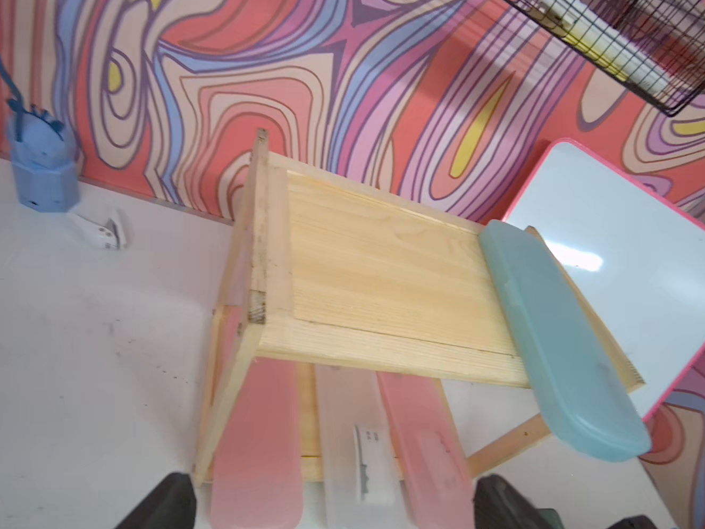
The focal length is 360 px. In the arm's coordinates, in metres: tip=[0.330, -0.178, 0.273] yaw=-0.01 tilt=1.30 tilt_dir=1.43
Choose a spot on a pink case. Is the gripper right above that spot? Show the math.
Pink case: at (437, 478)
Where the gripper would land: below the image
Offset right in the image ≈ 0.216 m
Offset up in the image ≈ 0.108 m
Image right, in the arm's axes = (cos(yaw), sin(yaw)) = (cos(-0.01), sin(-0.01)) = (1.000, -0.010)
Image up, in the arm's axes = (-sin(yaw), cos(yaw)) = (0.010, 1.000)
Move = offset right × image right + offset up × image up = 0.216 × (1.000, -0.010) + 0.108 × (0.010, 1.000) = (0.217, 0.106) m
Goal = tip + move = (0.330, -0.178) + (0.217, 0.106) = (0.547, -0.072) m
Length of the move = √(0.217² + 0.106²) = 0.242 m
Lined up (within 0.02 m)? 0.242 ≥ 0.02, so no
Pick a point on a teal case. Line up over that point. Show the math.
Teal case: at (586, 405)
Where the gripper would land: below the image
Offset right in the image ≈ 0.184 m
Offset up in the image ≈ 0.082 m
Image right, in the arm's axes = (cos(yaw), sin(yaw)) = (cos(-0.01), sin(-0.01)) = (1.000, -0.010)
Image up, in the arm's axes = (-sin(yaw), cos(yaw)) = (0.010, 1.000)
Move = offset right × image right + offset up × image up = 0.184 × (1.000, -0.010) + 0.082 × (0.010, 1.000) = (0.185, 0.080) m
Goal = tip + move = (0.330, -0.178) + (0.185, 0.080) = (0.515, -0.098) m
Length of the move = √(0.185² + 0.080²) = 0.202 m
Lined up before moving (within 0.02 m)? 0.202 ≥ 0.02, so no
